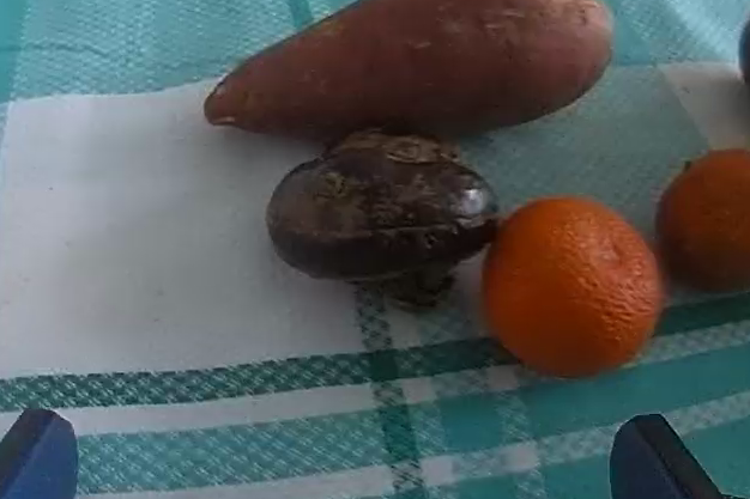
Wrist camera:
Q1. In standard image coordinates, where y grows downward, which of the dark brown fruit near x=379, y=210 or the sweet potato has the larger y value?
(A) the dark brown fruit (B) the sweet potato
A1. A

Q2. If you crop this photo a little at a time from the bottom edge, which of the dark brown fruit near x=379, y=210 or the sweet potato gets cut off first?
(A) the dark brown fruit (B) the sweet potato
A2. A

